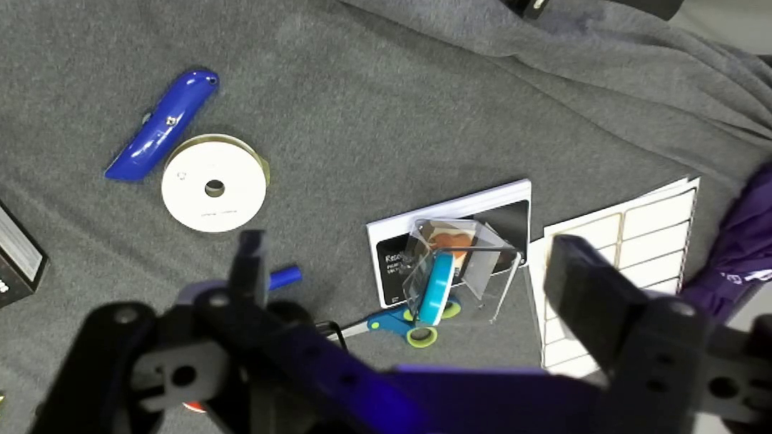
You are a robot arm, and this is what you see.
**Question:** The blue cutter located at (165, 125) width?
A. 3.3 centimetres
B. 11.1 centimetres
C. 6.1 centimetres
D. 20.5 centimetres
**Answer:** A

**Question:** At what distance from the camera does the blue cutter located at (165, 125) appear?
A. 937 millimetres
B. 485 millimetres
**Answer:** B

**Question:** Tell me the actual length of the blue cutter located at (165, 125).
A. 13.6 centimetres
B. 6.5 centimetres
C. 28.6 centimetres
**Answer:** A

